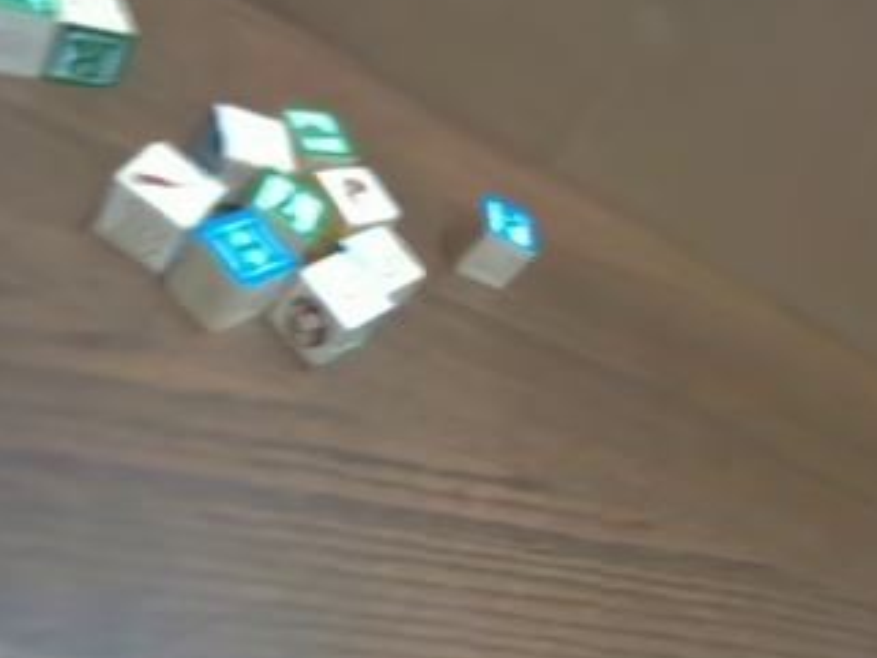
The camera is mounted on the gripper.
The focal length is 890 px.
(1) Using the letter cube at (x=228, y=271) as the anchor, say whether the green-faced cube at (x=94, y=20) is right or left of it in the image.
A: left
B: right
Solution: A
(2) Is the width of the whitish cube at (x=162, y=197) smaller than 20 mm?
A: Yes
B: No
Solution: B
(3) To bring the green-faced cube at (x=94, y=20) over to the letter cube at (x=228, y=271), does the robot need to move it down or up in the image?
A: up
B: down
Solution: B
